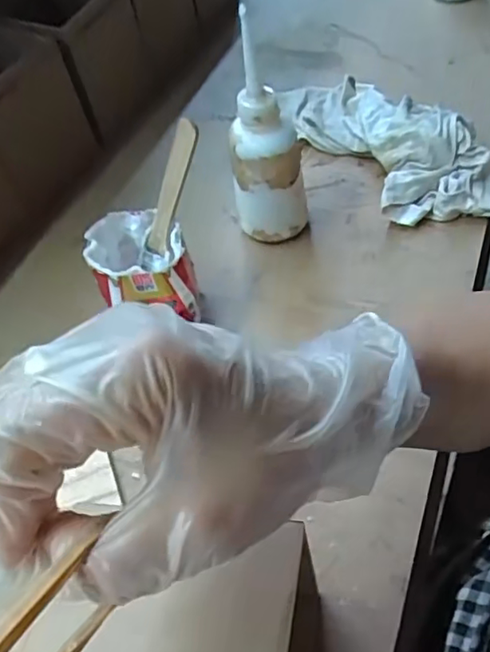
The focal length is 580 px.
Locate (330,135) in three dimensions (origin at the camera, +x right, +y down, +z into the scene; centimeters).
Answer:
(9.0, -18.5, 61.1)

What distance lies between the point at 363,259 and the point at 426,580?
0.892 ft

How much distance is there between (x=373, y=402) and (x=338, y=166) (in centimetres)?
44.6

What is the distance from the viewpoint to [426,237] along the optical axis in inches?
20.64

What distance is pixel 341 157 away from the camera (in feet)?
1.992

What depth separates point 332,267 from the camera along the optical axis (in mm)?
501

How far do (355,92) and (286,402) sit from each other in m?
0.538

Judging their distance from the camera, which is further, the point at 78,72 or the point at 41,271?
the point at 78,72

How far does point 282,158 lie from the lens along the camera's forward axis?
1.570 ft

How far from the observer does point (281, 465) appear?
161mm

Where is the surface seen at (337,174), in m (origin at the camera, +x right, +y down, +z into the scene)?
(0.096, -0.146, 0.597)

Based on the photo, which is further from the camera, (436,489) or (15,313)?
(15,313)

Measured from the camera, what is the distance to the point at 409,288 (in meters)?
0.480

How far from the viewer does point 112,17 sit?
63.1 centimetres

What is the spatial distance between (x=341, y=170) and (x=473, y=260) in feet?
0.560

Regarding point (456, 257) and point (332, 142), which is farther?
point (332, 142)

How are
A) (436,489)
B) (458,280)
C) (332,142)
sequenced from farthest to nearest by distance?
1. (332,142)
2. (458,280)
3. (436,489)

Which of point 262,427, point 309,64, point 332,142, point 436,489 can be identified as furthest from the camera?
point 309,64

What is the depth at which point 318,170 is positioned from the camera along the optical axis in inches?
23.80

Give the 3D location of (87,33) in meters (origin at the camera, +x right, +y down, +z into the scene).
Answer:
(-0.137, -0.261, 0.610)

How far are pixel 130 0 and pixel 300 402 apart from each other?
1.952ft

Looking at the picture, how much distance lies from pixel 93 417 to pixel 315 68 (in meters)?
0.669

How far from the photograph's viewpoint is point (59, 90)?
60.6 centimetres
